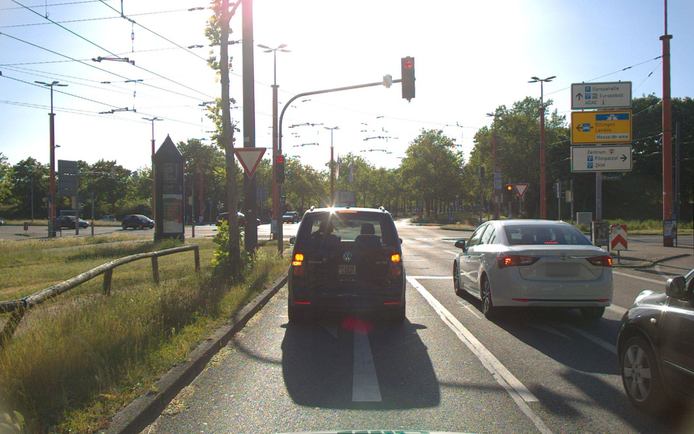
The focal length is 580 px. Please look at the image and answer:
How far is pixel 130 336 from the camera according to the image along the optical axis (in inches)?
239

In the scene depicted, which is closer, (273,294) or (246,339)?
(246,339)

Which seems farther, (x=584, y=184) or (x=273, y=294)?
(x=584, y=184)

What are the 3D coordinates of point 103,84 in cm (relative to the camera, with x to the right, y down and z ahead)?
(-945, -468, 2216)

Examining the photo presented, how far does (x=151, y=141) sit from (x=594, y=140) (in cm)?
6023

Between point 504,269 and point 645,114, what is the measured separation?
65.6 m

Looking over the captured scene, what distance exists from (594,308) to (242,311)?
16.5 ft

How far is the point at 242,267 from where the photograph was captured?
12411mm

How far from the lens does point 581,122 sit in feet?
73.6

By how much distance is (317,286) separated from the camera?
26.0 ft

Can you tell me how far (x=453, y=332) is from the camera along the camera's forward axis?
7.83 m

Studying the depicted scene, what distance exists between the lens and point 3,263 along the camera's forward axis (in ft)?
57.6

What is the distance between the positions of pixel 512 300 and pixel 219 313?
415 centimetres

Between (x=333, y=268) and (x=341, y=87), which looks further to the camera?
(x=341, y=87)

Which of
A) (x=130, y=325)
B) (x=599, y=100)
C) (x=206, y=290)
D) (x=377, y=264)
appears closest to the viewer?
(x=130, y=325)

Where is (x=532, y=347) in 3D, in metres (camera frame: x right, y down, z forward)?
(2.15, 1.53, 7.01)

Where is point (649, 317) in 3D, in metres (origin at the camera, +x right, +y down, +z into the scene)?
(2.41, 0.80, 4.72)

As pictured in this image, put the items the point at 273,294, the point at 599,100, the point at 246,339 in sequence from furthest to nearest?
the point at 599,100 > the point at 273,294 > the point at 246,339

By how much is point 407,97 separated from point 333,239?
328 inches

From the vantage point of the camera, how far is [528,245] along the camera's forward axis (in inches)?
333

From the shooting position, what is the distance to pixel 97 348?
5.50 m

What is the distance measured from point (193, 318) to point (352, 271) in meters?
2.16

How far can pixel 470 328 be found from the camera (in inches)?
314
